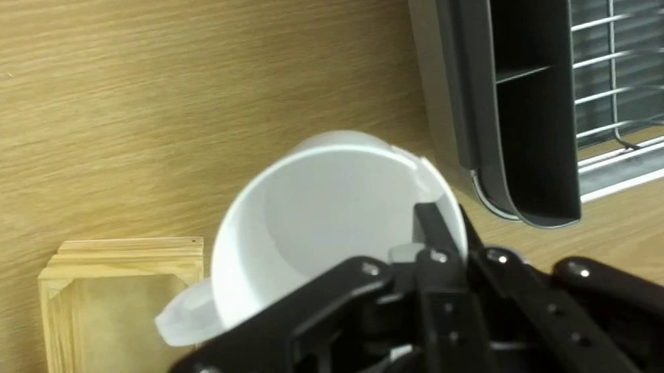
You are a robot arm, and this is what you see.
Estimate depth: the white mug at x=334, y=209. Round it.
8 inches
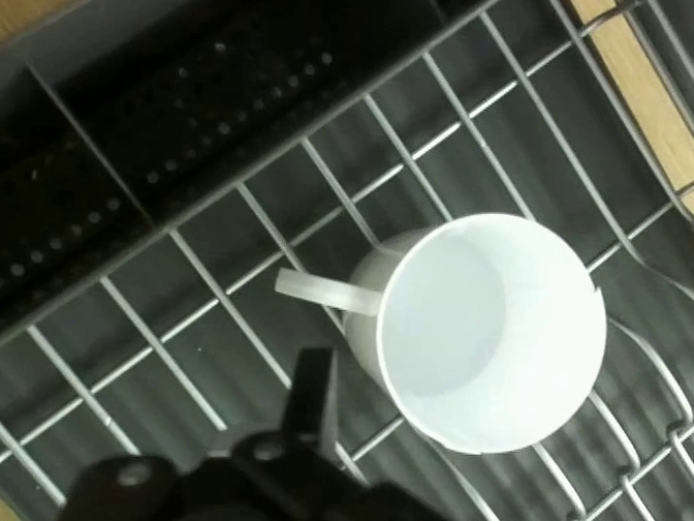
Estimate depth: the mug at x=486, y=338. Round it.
12 inches
